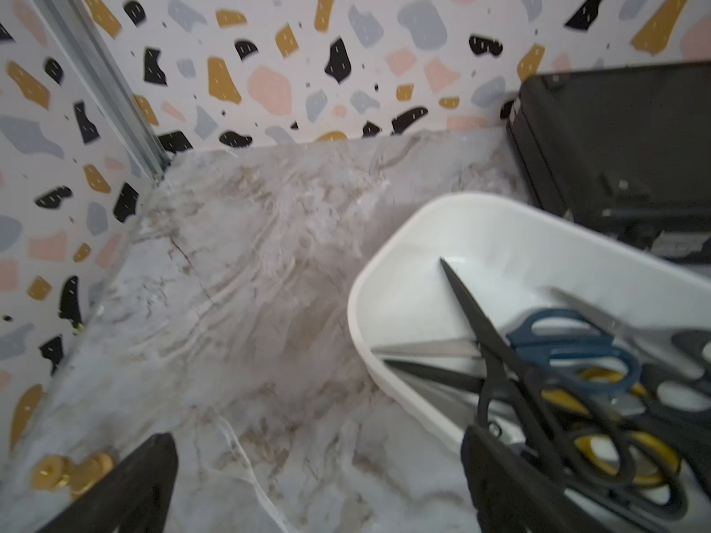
> In image coordinates, is the black latched case at (631, 143) located right or left of the gold knob at (59, 472)? Format: JSON
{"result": "right"}
> With the black latched case at (631, 143) as the fixed target, is the gold knob at (59, 472) moved down or up in the image? Format: JSON
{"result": "up"}
